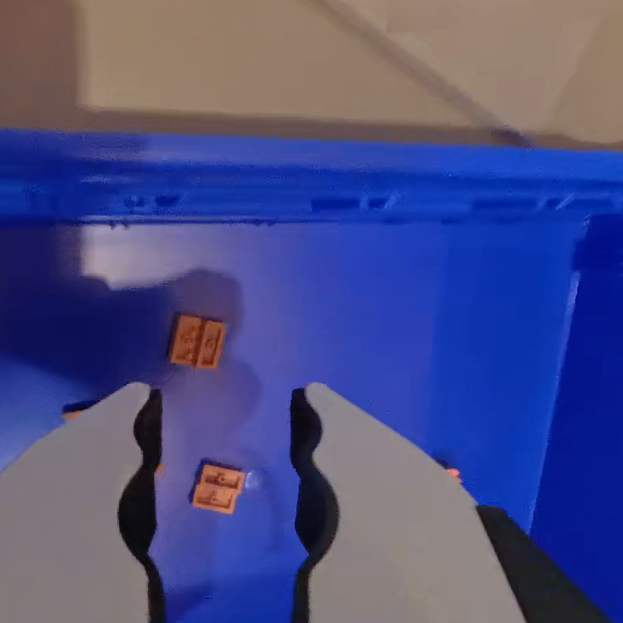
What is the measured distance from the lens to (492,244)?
0.840 ft

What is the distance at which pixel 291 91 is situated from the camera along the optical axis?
8.59 inches

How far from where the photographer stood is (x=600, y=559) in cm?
26.0

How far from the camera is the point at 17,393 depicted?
19.2cm
